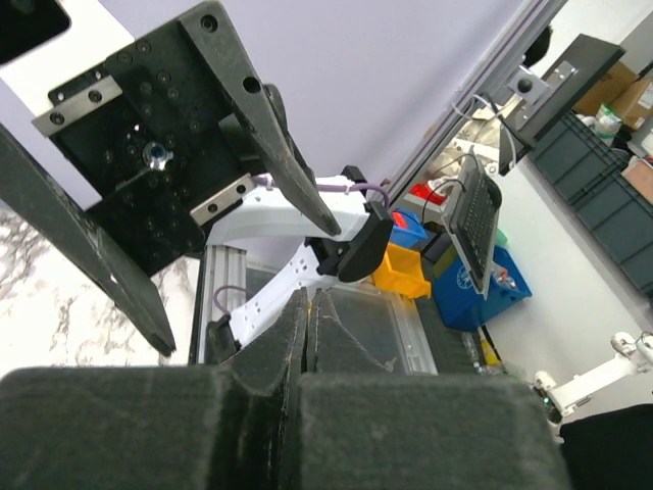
Q1. nearer the camera? the surface at (264, 28) or the surface at (594, 205)
A1. The surface at (264, 28)

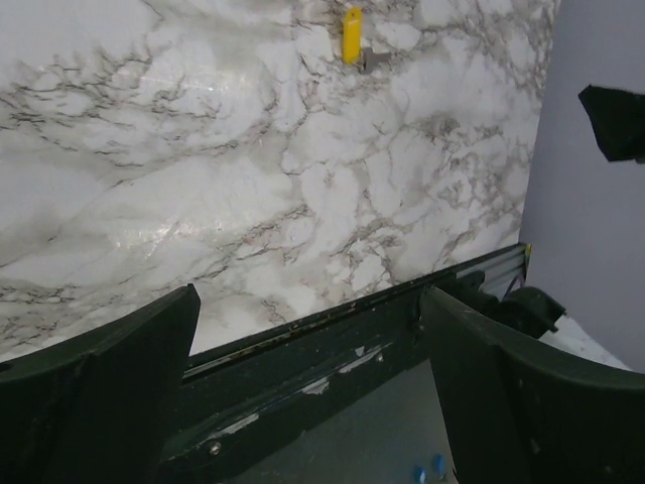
Q2. nearer the camera? the surface at (410, 327) or the surface at (301, 365)
A2. The surface at (301, 365)

